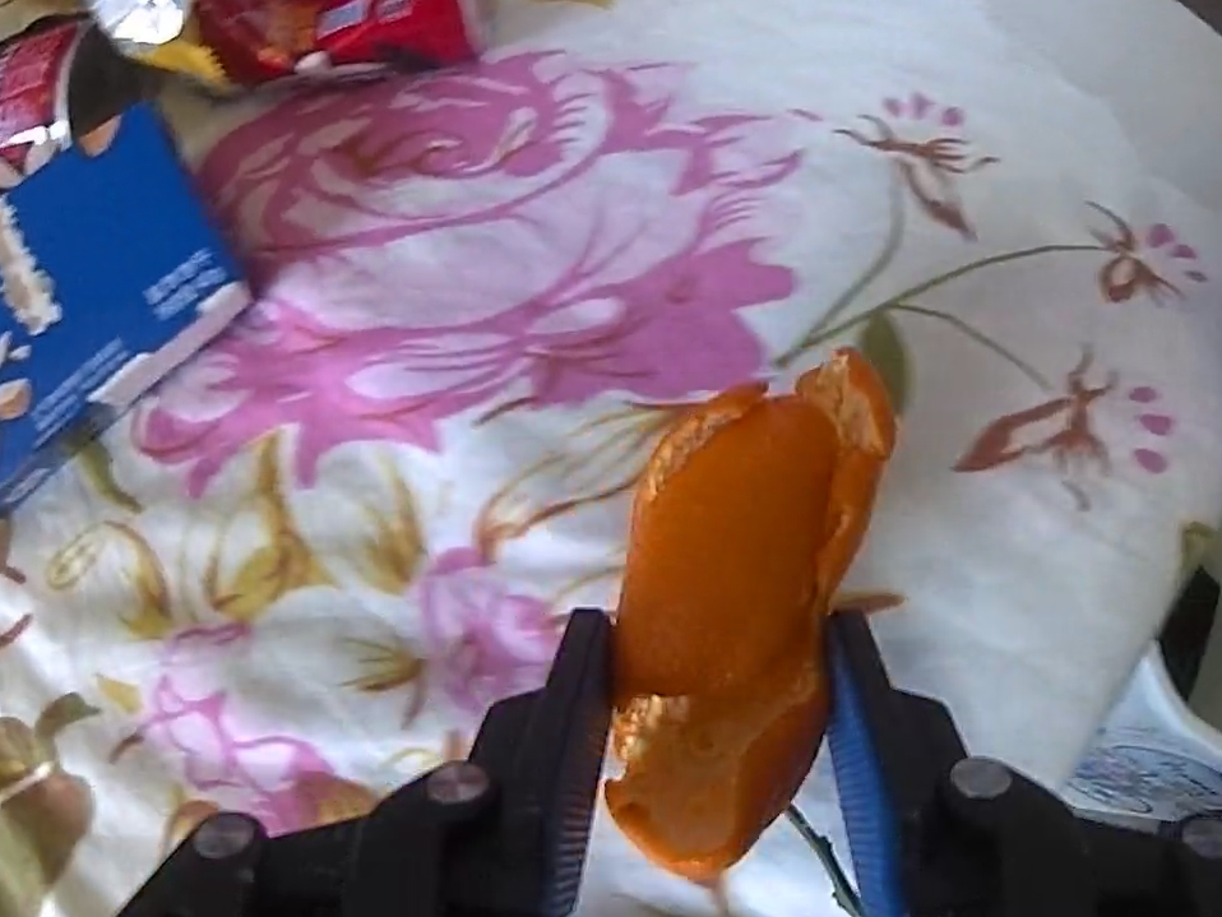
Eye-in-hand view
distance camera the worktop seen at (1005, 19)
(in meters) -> Around 0.243 m
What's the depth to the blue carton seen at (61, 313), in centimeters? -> Around 12.3 cm
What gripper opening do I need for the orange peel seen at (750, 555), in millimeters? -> Around 30 mm
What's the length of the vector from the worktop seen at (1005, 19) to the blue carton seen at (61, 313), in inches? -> Around 11.9 in
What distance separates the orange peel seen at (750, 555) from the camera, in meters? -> Around 0.111 m
